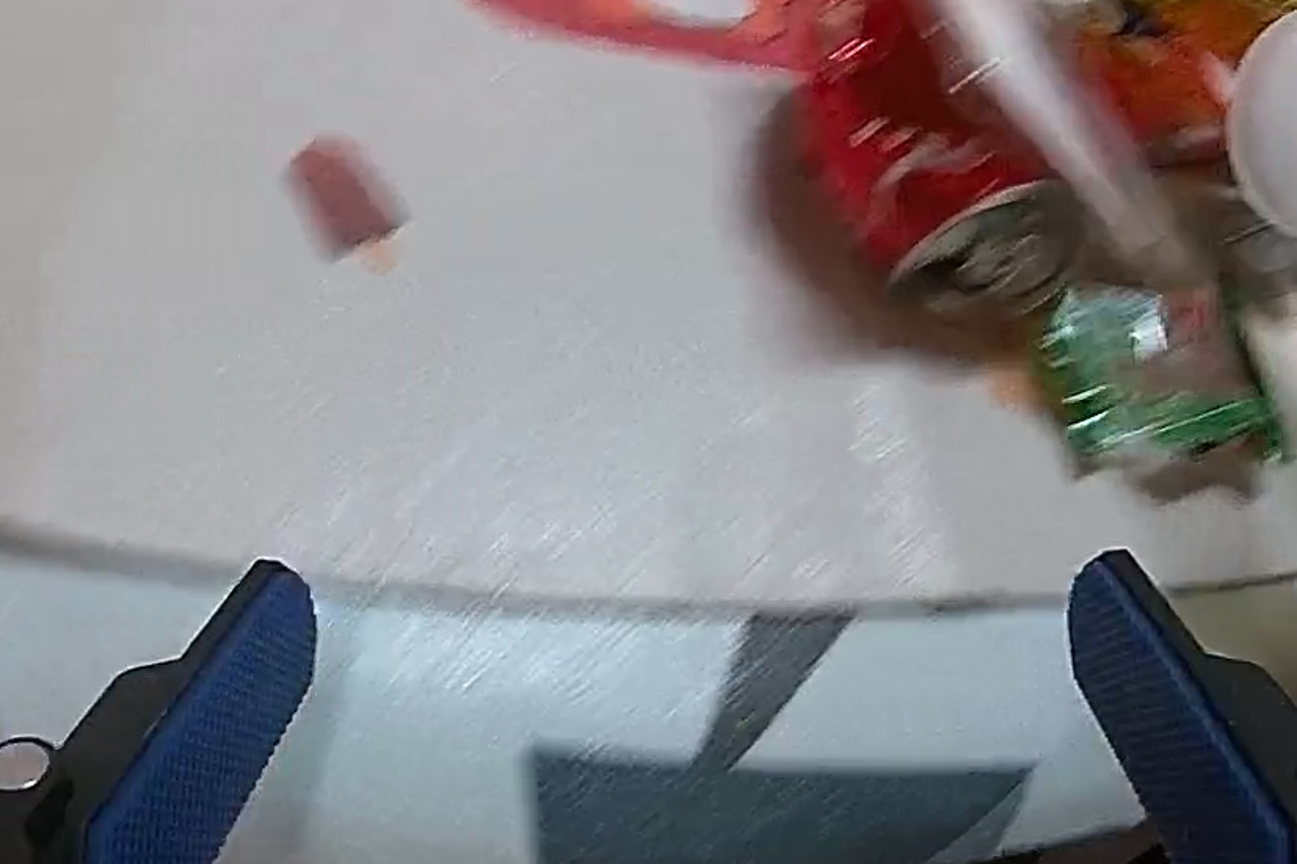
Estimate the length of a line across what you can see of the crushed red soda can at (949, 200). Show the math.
Actual size ≈ 9.8 cm
Edges: (817, 37), (1035, 306)
Size in the image = √((1035 - 817)² + (306 - 37)²) = 346 px
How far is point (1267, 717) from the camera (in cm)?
7.3
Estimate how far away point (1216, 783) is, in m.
0.071
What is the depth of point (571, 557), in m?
0.196
